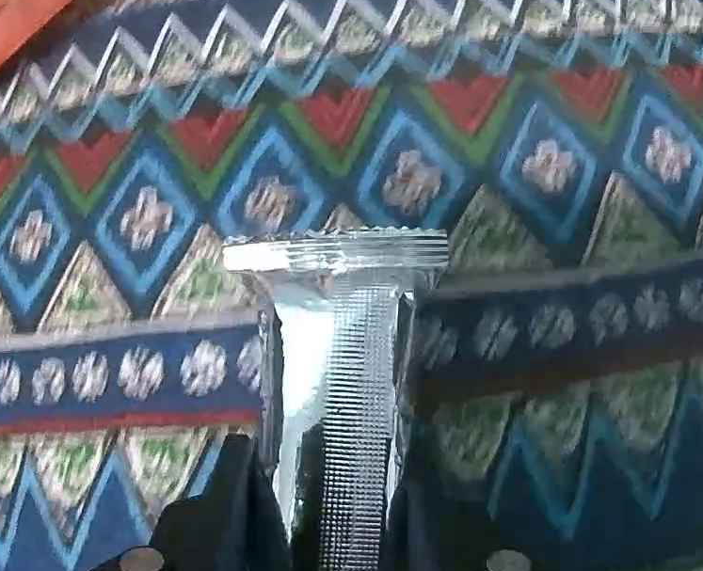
Question: what is distance of pixel (439, 187) to the camera
I need it in cm. Leave out the unit.
Answer: 14.5

Question: Depth-wise, pixel (37, 538) or pixel (407, 46): which comes first?
Answer: pixel (37, 538)

Question: Of pixel (504, 266) and the long silver foil snack packet seen at (336, 455), is the latter farther from the camera? True or false?
Answer: false

Question: Range to pixel (57, 139)? I need it in cm. Leave out the unit.
Answer: 15.5

Question: Is pixel (431, 274) less than 8 cm away from where the picture was taken? True or false?
Answer: false

Question: how far away is pixel (107, 303) from the camera in this shot
I need it in cm. Leave out the unit.
Answer: 14.2

Question: Say how far pixel (37, 538) is from the long silver foil snack packet seen at (336, 455). I need it in cm. Leave out the unit.
Answer: 9.1

Question: Next, the distance between pixel (107, 303) and pixel (439, 187). I need it in cm. Leave out the unit.
Answer: 9.1

